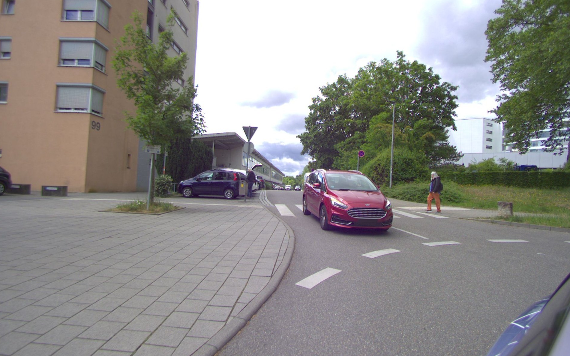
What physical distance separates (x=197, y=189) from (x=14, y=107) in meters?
13.0

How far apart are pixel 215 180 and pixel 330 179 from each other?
26.8 ft

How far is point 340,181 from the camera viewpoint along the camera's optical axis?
35.8ft

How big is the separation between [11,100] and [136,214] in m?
16.5

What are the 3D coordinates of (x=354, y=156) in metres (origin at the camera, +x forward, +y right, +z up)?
(30.69, 7.19, 2.09)

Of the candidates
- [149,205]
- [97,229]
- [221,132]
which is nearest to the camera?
[97,229]

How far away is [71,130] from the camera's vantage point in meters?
17.9

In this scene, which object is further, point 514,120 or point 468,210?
point 514,120

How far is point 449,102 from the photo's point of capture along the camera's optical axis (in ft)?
110

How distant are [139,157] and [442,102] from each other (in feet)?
105

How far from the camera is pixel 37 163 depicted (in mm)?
17934

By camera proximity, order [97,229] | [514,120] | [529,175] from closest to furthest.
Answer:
1. [97,229]
2. [514,120]
3. [529,175]

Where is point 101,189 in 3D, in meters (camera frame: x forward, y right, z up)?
(19.21, -11.92, -0.69)

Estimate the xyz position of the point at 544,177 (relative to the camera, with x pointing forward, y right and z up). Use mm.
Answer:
(25398, 21930, 61)

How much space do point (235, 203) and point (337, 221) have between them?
268 inches

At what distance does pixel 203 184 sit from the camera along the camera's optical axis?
1607 cm

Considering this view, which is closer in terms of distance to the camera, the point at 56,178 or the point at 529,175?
the point at 56,178

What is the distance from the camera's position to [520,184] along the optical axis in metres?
23.3

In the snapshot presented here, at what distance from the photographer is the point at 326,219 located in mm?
7922

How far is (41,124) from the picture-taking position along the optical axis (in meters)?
18.0

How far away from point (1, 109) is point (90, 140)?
239 inches

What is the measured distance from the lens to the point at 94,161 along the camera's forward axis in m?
18.4

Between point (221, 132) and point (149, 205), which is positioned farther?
point (221, 132)
